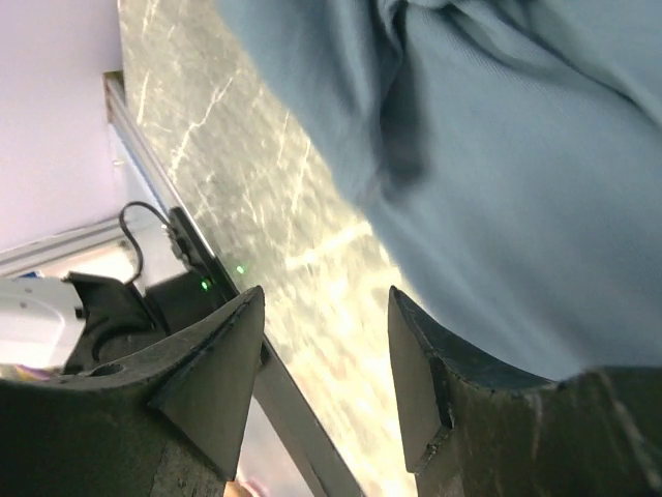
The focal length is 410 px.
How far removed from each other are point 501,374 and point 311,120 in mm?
114

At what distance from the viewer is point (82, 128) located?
0.534m

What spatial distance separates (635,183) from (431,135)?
0.070 metres

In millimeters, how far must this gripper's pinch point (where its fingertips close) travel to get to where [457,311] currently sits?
68

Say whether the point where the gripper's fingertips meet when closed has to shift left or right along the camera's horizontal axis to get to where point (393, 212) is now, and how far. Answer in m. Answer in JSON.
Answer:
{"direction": "right", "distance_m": 0.031}

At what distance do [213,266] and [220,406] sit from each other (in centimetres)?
34.4

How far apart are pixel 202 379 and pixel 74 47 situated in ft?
1.671

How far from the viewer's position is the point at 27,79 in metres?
0.443

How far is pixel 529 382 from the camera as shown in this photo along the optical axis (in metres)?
0.063

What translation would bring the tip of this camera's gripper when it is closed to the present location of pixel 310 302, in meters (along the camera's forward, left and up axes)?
(0.149, 0.015, -0.023)

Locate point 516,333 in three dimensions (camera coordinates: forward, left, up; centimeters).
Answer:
(16.1, -7.1, -3.5)

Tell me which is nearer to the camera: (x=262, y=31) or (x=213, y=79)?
(x=262, y=31)

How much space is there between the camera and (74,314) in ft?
1.083

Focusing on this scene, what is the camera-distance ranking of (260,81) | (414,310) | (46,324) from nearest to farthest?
(414,310)
(260,81)
(46,324)

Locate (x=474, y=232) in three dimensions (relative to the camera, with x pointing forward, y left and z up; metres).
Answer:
(0.161, -0.054, 0.005)

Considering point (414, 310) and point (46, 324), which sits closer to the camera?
point (414, 310)

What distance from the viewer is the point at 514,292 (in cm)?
15.7

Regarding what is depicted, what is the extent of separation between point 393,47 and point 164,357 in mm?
125

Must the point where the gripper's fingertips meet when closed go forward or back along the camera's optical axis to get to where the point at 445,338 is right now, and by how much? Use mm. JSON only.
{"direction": "back", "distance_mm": 53}

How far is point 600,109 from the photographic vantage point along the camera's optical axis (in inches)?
4.44

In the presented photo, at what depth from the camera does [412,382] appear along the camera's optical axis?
9.8cm

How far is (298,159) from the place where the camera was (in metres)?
0.243

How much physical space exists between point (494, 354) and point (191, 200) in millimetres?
342

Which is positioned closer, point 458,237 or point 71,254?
point 458,237

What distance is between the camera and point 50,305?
0.319m

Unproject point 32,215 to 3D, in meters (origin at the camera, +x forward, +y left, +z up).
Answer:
(0.596, 0.454, 0.045)

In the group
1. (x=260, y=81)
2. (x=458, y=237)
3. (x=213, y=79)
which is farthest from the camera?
(x=213, y=79)
